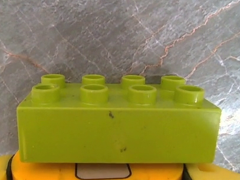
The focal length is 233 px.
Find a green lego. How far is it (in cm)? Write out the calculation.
Pixel: (118, 128)
Edge pixels: (17, 118), (219, 119)
Apparent size = sqrt((219 - 17)^2 + (119 - 118)^2) = 202 px
True size: about 6.2 cm
Distance from the camera = focal length * true size / apparent size = 233 * 6.2 / 202 = 7.2 cm
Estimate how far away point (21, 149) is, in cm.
7.3
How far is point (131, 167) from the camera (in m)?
0.076
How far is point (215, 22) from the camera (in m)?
0.096
